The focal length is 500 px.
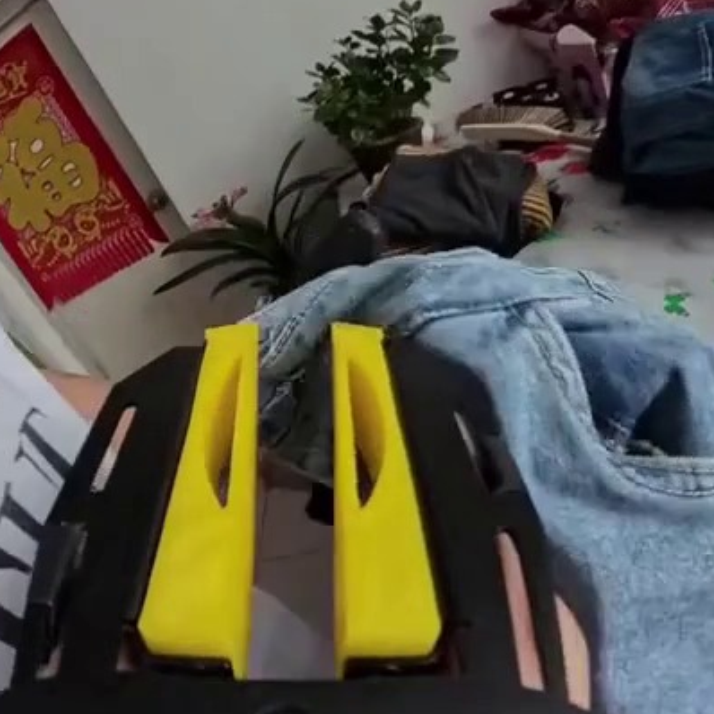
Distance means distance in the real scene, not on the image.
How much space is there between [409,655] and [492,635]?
0.011 metres

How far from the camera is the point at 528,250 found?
82.6 cm

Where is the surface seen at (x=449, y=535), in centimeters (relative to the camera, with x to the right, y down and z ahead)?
(1.4, 2.7, 7.4)

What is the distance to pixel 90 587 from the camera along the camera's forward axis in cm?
6.0

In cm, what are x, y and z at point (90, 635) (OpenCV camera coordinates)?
(-3.4, 3.8, 5.5)

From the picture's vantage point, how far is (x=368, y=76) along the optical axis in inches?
41.29

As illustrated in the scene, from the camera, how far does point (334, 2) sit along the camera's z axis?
1.223 meters

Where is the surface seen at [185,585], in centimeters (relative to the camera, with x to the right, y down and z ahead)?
(-2.3, 3.2, 6.4)

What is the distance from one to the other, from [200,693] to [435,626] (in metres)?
0.032

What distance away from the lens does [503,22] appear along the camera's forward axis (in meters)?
1.281

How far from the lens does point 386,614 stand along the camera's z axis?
0.064m

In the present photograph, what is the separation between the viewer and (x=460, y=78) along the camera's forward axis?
4.532 feet

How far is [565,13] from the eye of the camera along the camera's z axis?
115.1 centimetres

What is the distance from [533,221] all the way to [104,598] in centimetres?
87.9

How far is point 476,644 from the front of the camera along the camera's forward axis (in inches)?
2.38

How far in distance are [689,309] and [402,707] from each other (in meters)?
0.671
